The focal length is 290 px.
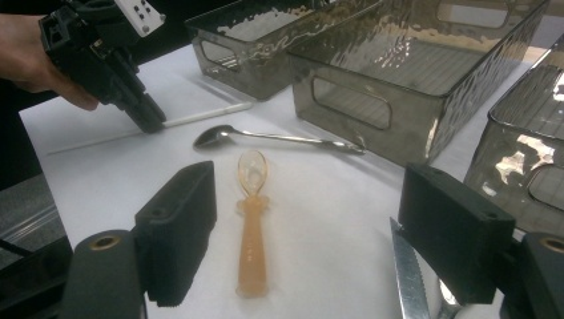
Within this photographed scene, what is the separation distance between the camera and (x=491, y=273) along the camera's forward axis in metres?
0.07

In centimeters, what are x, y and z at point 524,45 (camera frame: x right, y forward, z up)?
(27.1, 31.9, 12.8)

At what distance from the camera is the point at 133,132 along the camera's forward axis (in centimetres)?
35.2

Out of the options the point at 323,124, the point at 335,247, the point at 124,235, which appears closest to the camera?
the point at 124,235

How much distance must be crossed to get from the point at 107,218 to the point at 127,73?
0.16 meters

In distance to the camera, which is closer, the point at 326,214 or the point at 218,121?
the point at 326,214

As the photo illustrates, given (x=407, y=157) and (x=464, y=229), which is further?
(x=407, y=157)

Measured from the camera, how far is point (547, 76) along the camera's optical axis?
26.9cm

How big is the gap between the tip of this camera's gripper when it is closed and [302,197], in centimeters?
13.5

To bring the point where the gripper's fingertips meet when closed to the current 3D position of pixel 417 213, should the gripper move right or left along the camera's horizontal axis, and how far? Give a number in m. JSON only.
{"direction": "right", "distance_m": 0.035}

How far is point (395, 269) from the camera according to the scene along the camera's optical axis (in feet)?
0.58

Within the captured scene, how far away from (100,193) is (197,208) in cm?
25.1

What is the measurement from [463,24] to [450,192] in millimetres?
410

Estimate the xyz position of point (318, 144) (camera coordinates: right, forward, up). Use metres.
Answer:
(0.037, 0.288, 0.016)

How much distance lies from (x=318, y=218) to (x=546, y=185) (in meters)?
0.17

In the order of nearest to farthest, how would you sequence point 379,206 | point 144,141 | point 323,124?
point 379,206 < point 323,124 < point 144,141

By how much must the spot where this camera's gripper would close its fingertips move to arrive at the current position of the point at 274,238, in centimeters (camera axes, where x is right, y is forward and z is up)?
(-1.4, 10.8, -5.1)

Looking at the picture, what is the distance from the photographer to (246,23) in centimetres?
46.6

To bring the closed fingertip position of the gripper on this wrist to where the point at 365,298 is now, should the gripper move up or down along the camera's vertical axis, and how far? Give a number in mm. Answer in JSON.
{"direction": "down", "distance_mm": 78}

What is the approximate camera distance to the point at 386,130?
0.24 m

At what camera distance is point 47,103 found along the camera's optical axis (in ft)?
1.44

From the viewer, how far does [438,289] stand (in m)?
0.18

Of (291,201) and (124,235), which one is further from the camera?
(291,201)

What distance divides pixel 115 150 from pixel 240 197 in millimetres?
177

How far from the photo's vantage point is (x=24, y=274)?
0.891 feet

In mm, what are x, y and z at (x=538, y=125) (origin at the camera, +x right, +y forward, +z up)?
(241, 268, 33)

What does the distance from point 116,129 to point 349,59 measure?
0.30 metres
